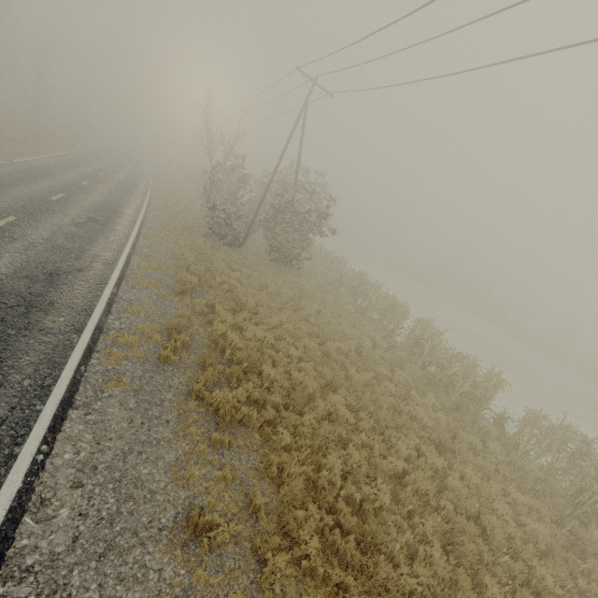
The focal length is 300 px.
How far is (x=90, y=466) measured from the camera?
4.62m

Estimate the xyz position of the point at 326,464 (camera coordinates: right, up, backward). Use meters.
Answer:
(0.60, -3.62, -6.54)

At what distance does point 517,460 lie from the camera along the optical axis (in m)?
9.56

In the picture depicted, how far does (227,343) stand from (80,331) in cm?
358

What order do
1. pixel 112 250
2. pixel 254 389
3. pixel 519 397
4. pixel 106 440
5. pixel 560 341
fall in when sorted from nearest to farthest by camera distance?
1. pixel 106 440
2. pixel 254 389
3. pixel 112 250
4. pixel 519 397
5. pixel 560 341

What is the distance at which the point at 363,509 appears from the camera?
19.5 ft

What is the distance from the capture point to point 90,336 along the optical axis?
700 cm

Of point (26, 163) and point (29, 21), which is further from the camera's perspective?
point (29, 21)

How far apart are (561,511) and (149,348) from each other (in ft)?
39.3

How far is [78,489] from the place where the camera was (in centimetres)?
429

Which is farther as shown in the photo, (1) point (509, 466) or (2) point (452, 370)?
(2) point (452, 370)

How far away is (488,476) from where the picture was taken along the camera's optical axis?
8719mm

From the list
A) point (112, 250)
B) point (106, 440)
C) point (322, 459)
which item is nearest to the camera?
point (106, 440)

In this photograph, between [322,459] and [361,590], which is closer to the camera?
[361,590]

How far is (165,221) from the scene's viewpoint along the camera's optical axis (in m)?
20.1

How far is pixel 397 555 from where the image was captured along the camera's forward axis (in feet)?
17.3

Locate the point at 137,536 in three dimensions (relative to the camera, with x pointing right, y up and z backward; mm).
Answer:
(-2196, -3240, -4074)

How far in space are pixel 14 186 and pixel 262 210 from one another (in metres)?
17.6
